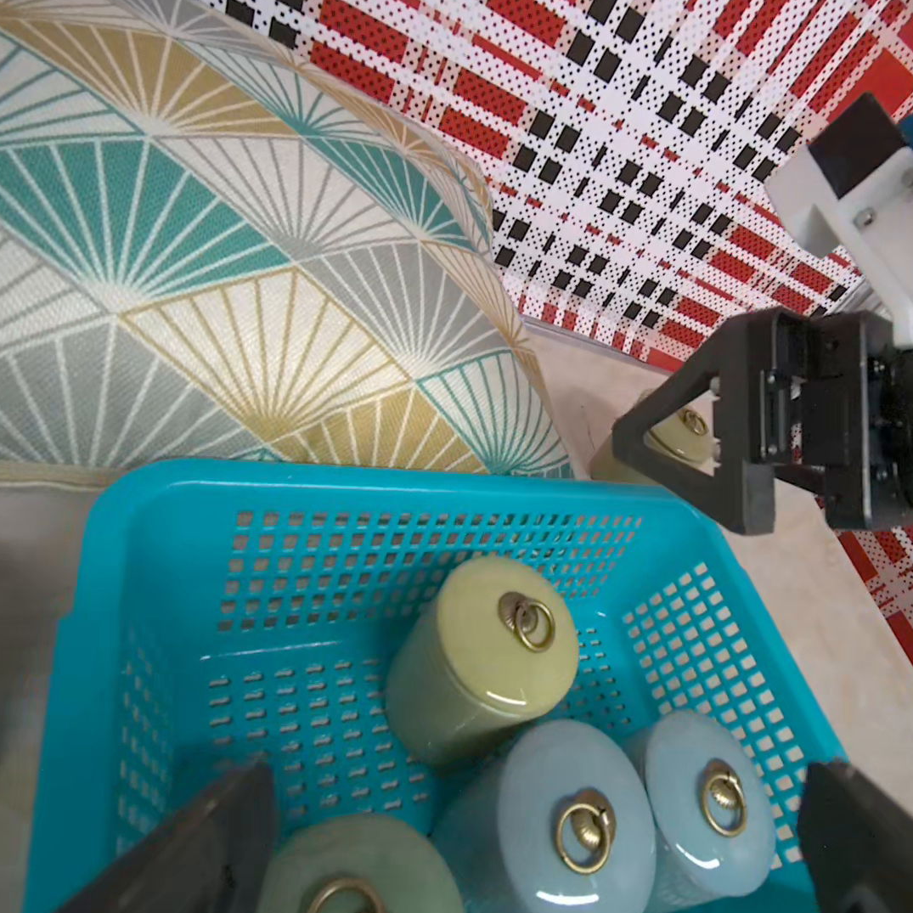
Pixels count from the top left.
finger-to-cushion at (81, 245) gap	24.9 cm.
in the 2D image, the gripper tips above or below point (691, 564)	Below.
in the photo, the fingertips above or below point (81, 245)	Below.
